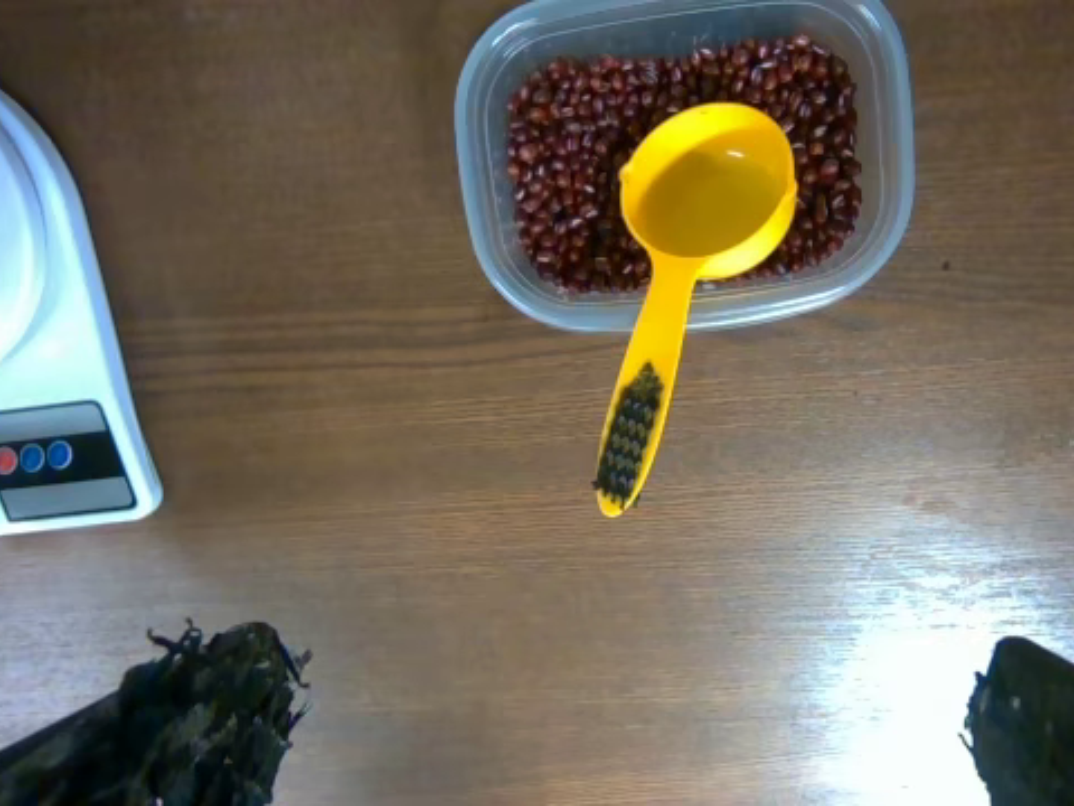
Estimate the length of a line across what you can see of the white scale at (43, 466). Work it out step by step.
True span ≈ 18.7 cm
Edge pixels: (45, 137), (45, 529)
Span in the image = 529 - 137 = 392 px
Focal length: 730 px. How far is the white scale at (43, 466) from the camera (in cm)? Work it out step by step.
Depth = focal length * true span / span in the image = 730 * 18.7 / 392 = 34.8 cm
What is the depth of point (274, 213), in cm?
34.0
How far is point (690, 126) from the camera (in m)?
0.28
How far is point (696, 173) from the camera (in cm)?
27.9
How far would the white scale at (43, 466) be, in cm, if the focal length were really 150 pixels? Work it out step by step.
Depth = focal length * true span / span in the image = 150 * 18.7 / 392 = 7.2 cm
